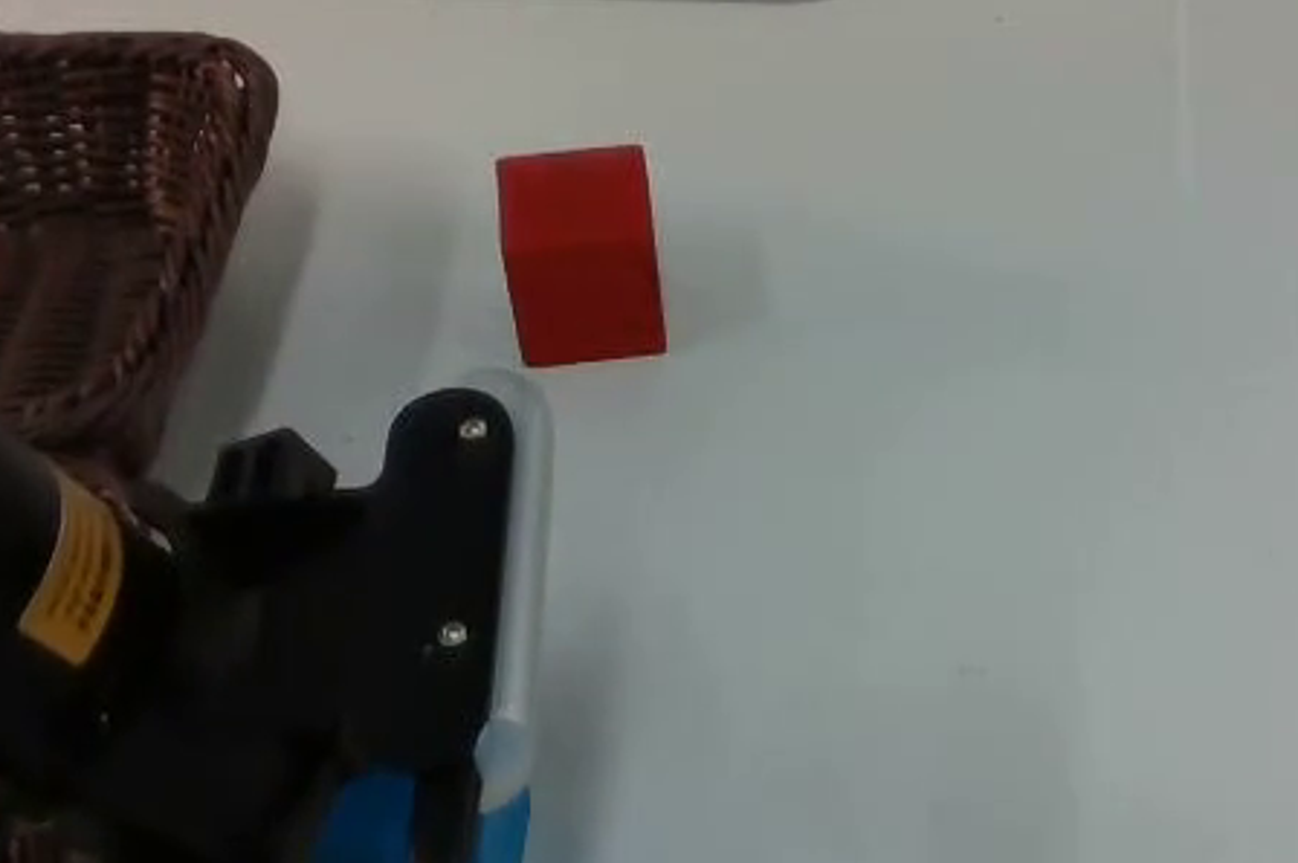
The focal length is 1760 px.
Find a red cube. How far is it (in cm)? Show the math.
Position in the image: (578, 244)
Endpoints: (568, 151), (591, 361)
Span in pixels = √((591 − 568)² + (361 − 151)²) = 211 px
Actual span ≈ 6.7 cm
Distance from the camera = focal length × actual span / span in pixels = 1760 × 6.7 / 211 = 55.9 cm
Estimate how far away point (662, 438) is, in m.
0.560
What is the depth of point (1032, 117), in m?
0.666
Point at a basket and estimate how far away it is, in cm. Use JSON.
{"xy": [44, 189], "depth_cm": 61.3}
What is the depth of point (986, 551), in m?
0.523
